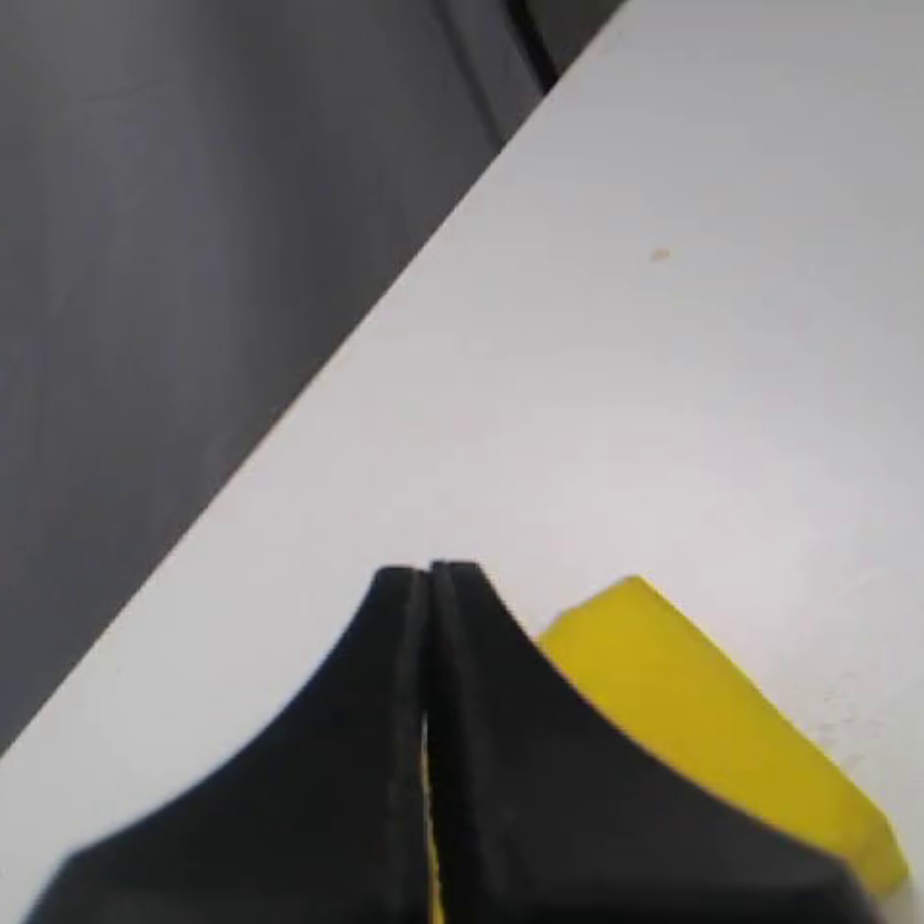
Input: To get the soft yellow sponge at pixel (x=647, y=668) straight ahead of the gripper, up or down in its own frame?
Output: Down.
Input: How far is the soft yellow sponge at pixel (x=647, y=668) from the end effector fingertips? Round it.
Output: About 0.16 meters.
